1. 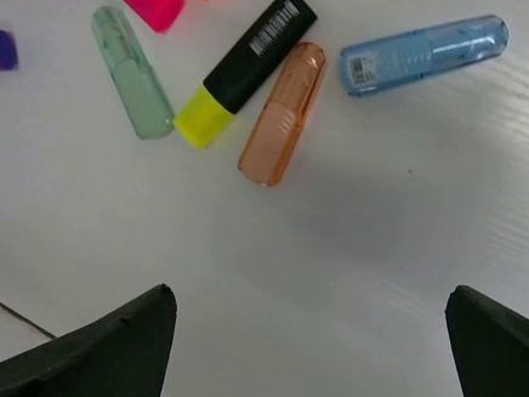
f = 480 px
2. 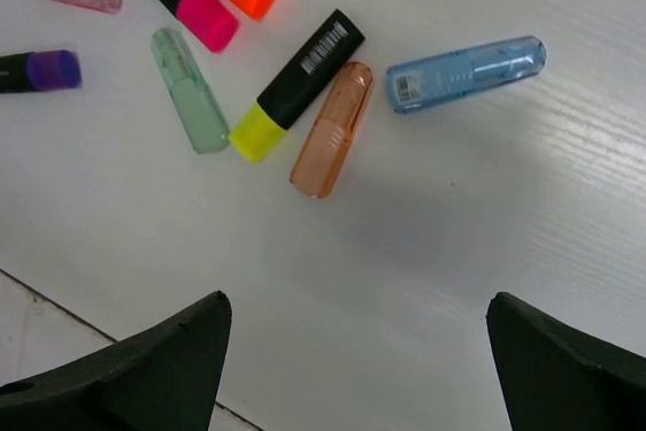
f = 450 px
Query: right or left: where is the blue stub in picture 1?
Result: right
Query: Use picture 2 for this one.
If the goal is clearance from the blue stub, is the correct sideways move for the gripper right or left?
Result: left
